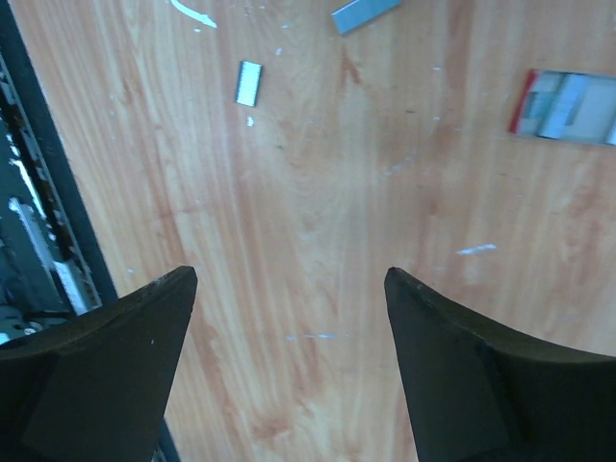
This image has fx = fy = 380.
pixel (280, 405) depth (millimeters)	375
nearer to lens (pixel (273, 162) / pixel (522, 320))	pixel (273, 162)
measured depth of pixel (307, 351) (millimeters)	339
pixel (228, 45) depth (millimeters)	226
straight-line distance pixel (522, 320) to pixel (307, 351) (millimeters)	183
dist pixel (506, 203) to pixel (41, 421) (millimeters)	275
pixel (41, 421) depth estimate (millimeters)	64
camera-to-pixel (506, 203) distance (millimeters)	260
